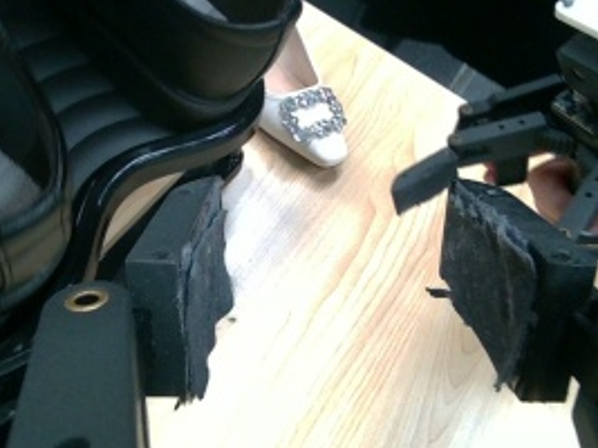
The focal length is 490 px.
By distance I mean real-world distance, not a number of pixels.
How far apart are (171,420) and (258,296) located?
10.1 cm

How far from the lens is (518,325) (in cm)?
8.0

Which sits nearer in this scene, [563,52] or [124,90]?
[563,52]

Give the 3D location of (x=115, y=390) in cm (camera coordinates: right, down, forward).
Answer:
(-2.1, 1.9, 5.5)

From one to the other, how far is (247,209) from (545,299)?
12.98 inches

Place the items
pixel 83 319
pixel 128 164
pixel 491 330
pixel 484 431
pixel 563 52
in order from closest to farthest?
pixel 83 319
pixel 491 330
pixel 563 52
pixel 128 164
pixel 484 431

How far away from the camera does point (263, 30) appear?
0.23 m

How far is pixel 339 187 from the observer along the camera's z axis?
0.43 m

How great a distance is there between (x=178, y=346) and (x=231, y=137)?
0.745 feet

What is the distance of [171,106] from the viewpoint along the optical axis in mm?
265

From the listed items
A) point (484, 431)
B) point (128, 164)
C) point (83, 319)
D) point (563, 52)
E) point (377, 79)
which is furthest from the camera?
point (377, 79)

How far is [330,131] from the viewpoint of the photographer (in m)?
0.41

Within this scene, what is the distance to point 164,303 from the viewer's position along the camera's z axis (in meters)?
0.07

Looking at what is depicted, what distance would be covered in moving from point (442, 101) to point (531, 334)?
0.49 metres

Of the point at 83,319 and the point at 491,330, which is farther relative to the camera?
the point at 491,330

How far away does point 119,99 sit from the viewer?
26.8 centimetres

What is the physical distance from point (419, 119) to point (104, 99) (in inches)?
13.43

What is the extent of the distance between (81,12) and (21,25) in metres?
0.04

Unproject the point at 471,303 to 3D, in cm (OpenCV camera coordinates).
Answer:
(3.4, 1.6, 9.9)

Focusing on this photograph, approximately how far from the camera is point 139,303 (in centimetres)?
7.5

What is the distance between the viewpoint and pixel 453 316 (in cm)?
39.5

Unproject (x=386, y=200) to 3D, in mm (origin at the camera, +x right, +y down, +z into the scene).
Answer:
(78, -21, 439)

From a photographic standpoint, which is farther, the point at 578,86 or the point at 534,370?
the point at 578,86
